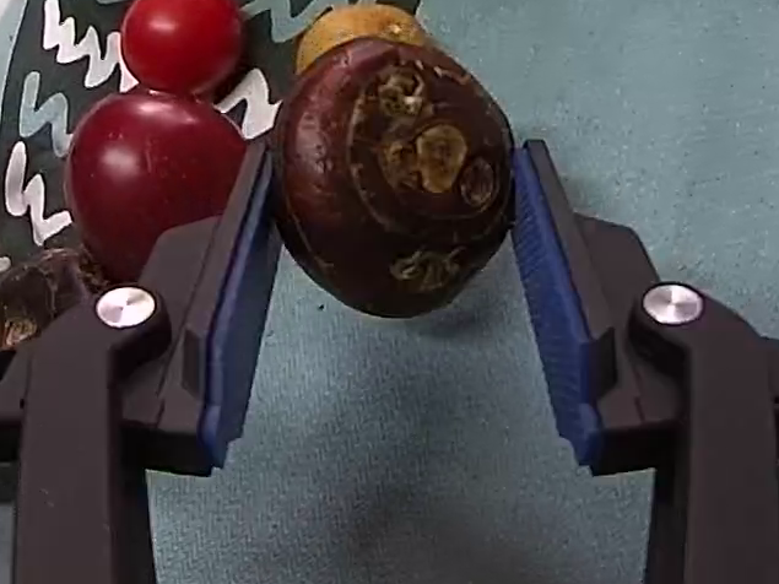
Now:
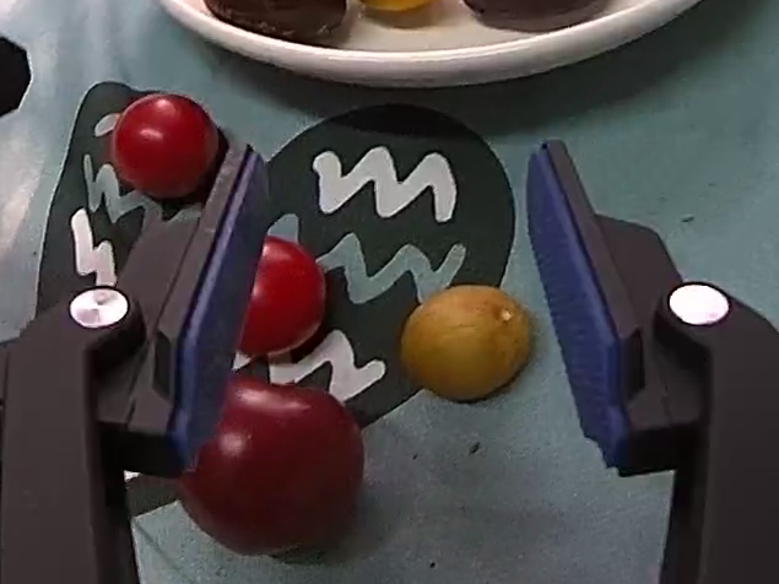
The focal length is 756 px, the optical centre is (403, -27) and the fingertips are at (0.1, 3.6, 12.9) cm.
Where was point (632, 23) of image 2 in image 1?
out of view
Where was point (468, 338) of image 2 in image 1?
[351, 42]
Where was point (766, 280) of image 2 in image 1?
[695, 7]
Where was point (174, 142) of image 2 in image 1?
out of view
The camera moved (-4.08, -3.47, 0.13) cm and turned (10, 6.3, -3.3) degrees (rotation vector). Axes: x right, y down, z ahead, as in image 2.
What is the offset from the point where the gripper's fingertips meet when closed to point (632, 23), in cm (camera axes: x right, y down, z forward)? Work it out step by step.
Same point in image 1: out of view, so can't triangulate
Depth by eye ≈ 17.7 cm
Right of the camera ≈ 5.6 cm
Down from the camera ≈ 1.2 cm
From the fingertips = (right, down, depth) − fingertips = (5.6, 1.2, 17.7) − (0.1, 3.6, 12.9) = (5.5, -2.4, 4.8) cm
Between the fingers? no
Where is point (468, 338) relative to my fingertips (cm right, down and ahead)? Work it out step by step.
Same point in image 1: (351, 42)
Lens distortion: significant, but it mostly cancels in the depth
Corrected for the turn = (351, 42) rotated by (-10, -6.3, 3.3) degrees = (255, 175)
Disparity in x = 255 − 468 = -213 px
Pixels from centre = 255 − 403 = -148 px
Depth = (focal length × move right − pixels from centre × move ahead) ÷ disparity = (756 × (-4.08) − (-148) × 0.13) ÷ (-213) = (-3084.48 − (-19.24)) ÷ (-213) = -3065.24 ÷ (-213) = 14.4 cm
Right of the camera ≈ 1.4 cm
Down from the camera ≈ 7.6 cm
From the fingertips = (right, down, depth) − fingertips = (1.4, 7.6, 14.4) − (0.1, 3.6, 12.9) = (1.3, 4.0, 1.5) cm
Between the fingers? no
